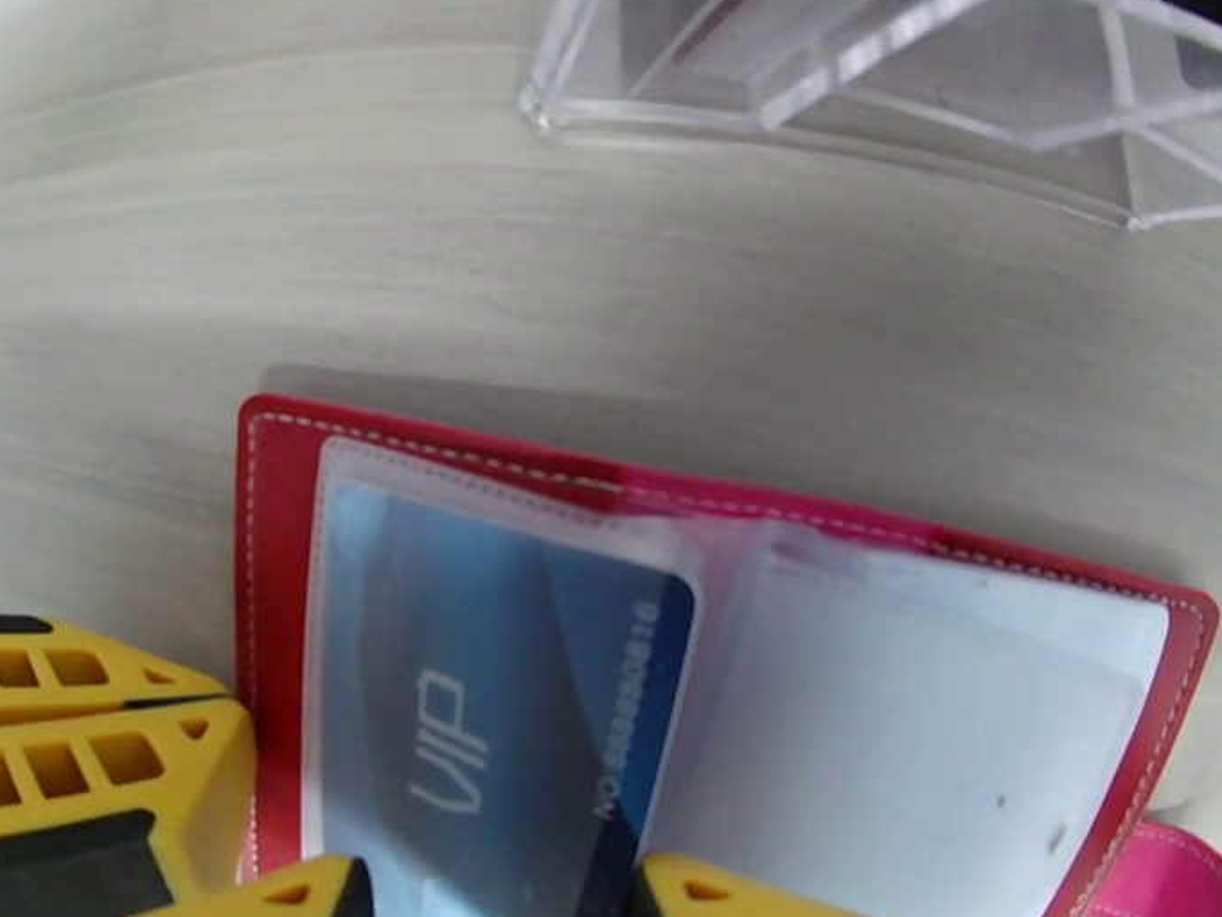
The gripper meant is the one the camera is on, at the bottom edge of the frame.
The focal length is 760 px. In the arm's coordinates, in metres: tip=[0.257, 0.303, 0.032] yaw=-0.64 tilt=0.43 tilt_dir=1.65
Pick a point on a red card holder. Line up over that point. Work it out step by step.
Red card holder: at (284, 430)
Going straight down, the gripper lands at: (539, 861)
Gap right in the picture ≈ -0.041 m
Gap up in the picture ≈ 0.058 m
Picture right, in the arm's axes = (cos(yaw), sin(yaw)) = (cos(-0.64), sin(-0.64)) = (0.802, -0.597)
Picture up, in the arm's axes = (-sin(yaw), cos(yaw)) = (0.597, 0.802)
Move = gap right × picture right + gap up × picture up = -0.041 × (0.802, -0.597) + 0.058 × (0.597, 0.802) = (0.002, 0.071) m
Goal = tip + move = (0.257, 0.303) + (0.002, 0.071) = (0.259, 0.374) m
Distance to move = √(0.002² + 0.071²) = 0.071 m
Lined up before the move (within 0.02 m)? 0.071 ≥ 0.02, so no
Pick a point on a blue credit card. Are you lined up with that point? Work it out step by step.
Blue credit card: at (500, 666)
Going straight down, the gripper lands at: (539, 861)
Gap right in the picture ≈ -0.006 m
Gap up in the picture ≈ 0.028 m
Picture right, in the arm's axes = (cos(yaw), sin(yaw)) = (cos(-0.64), sin(-0.64)) = (0.802, -0.597)
Picture up, in the arm's axes = (-sin(yaw), cos(yaw)) = (0.597, 0.802)
Move = gap right × picture right + gap up × picture up = -0.006 × (0.802, -0.597) + 0.028 × (0.597, 0.802) = (0.012, 0.026) m
Goal = tip + move = (0.257, 0.303) + (0.012, 0.026) = (0.269, 0.329) m
Distance to move = √(0.012² + 0.026²) = 0.029 m
Lined up (within 0.02 m)? 0.029 ≥ 0.02, so no
